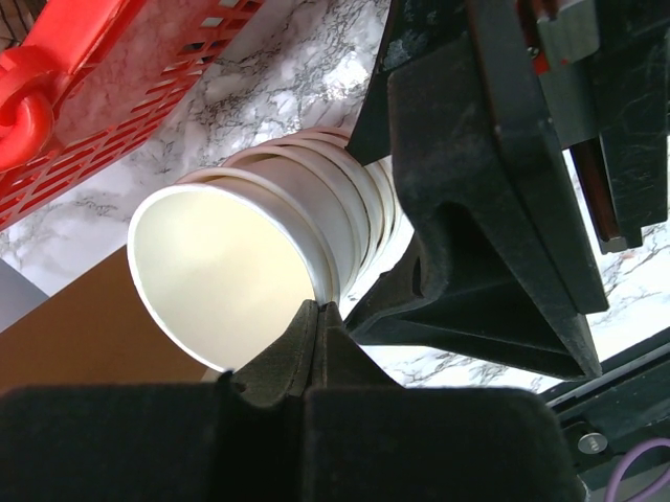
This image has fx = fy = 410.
Q: In the actual world, point (434, 338) is how far from point (182, 144)? Answer in a sentence.
A: They're about 0.30 m apart.
Q: What is the direct line distance between point (303, 179) and point (397, 256)? Tell me briefly.
A: Just about 0.22 m.
Q: Which of point (182, 144) and point (434, 338) is at the front, depth-wise? Tell me briefly.
A: point (434, 338)
